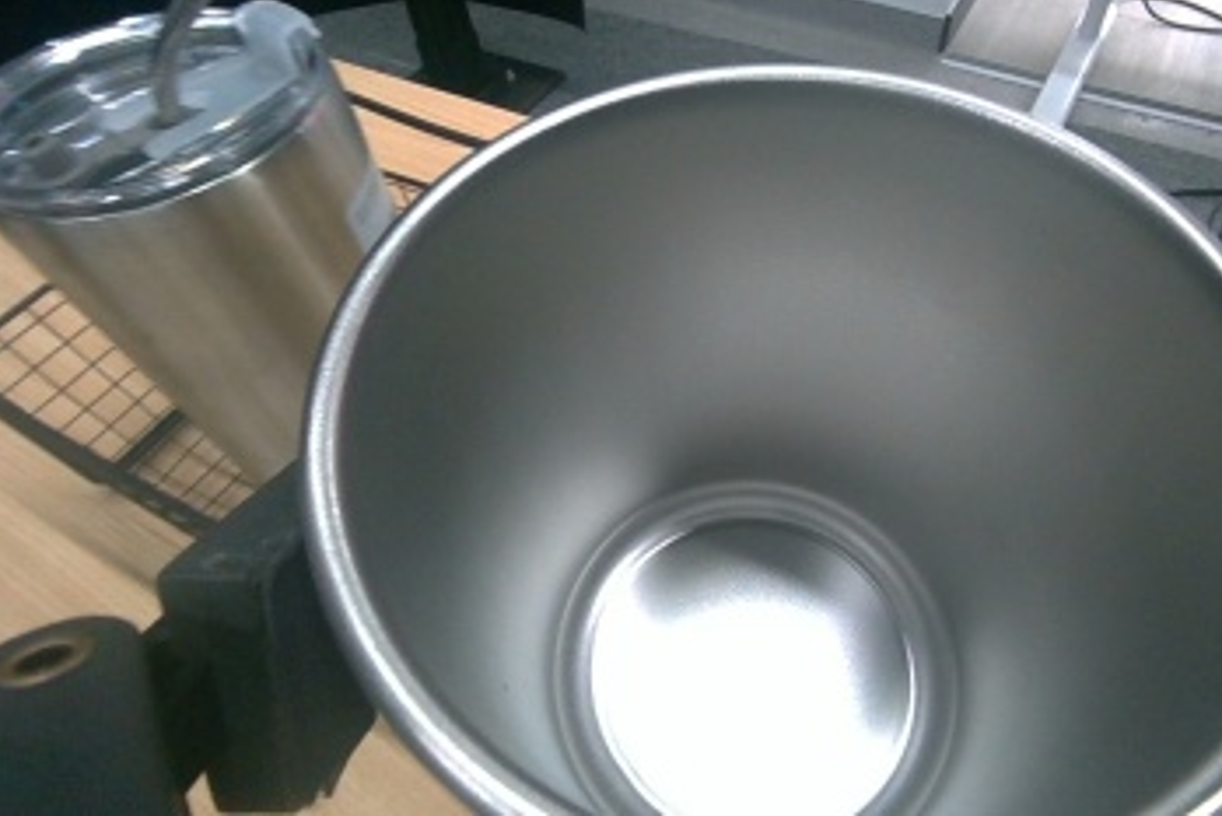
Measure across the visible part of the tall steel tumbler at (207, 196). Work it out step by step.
Real size: about 8.9 cm
Edges: (88, 318), (331, 70)
Size in the image = sqrt((331 - 88)^2 + (318 - 70)^2) = 347 px
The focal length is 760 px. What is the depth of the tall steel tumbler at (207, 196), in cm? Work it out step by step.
Distance from the camera = focal length * real size / size in the image = 760 * 8.9 / 347 = 19.5 cm
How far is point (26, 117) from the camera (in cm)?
18.0
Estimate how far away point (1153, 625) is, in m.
0.078
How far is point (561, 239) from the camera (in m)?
0.090
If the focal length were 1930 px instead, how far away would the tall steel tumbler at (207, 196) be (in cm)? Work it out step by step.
Distance from the camera = focal length * real size / size in the image = 1930 * 8.9 / 347 = 49.5 cm
